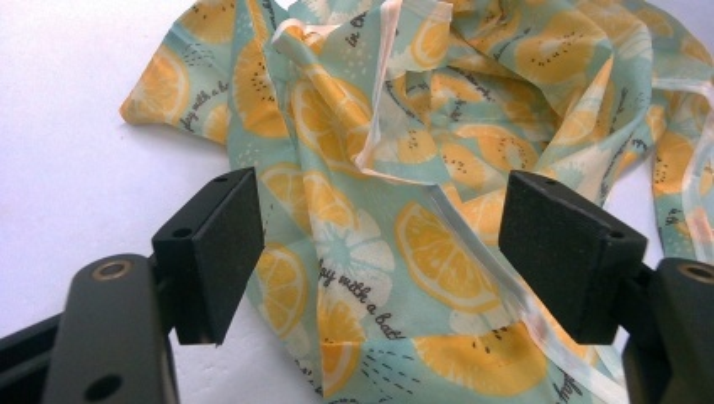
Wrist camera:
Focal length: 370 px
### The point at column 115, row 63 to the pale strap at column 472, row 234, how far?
23.4 centimeters

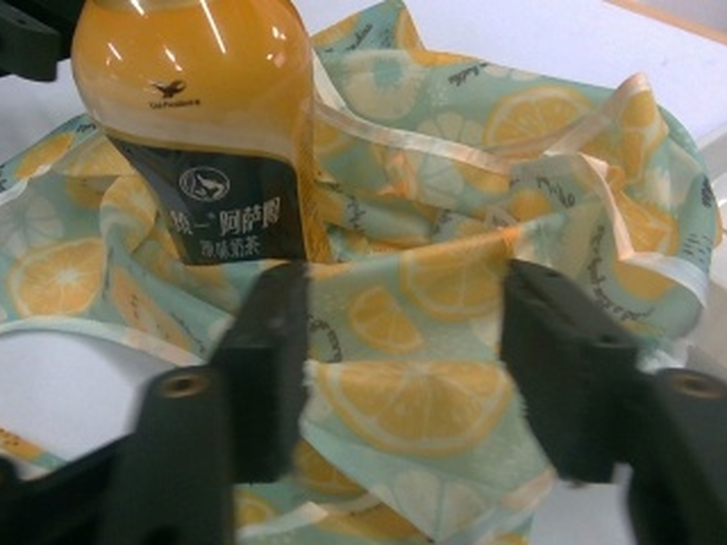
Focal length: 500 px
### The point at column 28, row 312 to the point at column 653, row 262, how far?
25.1 centimeters

